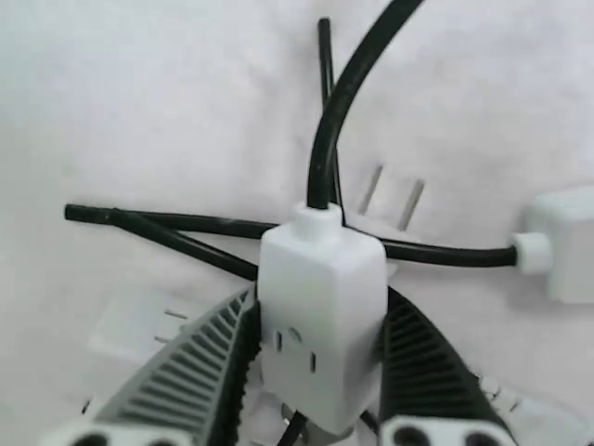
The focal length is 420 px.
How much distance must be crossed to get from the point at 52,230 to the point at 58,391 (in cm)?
5.9

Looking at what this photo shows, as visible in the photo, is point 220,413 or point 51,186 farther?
point 51,186

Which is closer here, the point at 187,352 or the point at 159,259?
the point at 187,352

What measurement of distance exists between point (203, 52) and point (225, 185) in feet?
0.109

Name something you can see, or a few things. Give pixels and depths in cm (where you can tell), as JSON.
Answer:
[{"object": "black cord", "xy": [339, 103]}, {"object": "white outlet socket", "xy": [320, 269], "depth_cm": 9.5}]

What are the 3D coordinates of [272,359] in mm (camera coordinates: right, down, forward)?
(-4, 38, 113)

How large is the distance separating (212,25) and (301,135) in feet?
0.109

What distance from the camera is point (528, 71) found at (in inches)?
4.01

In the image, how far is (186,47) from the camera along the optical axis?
0.332ft

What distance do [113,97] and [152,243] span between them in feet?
0.133

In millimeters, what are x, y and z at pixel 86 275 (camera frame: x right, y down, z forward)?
(-59, 17, 124)

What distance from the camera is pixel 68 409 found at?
14.3cm

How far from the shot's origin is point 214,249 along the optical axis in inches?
4.71

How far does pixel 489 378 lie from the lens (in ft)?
0.435

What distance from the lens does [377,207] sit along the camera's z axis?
11.6 cm

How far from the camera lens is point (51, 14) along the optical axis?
0.099m

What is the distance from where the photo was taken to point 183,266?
123 millimetres
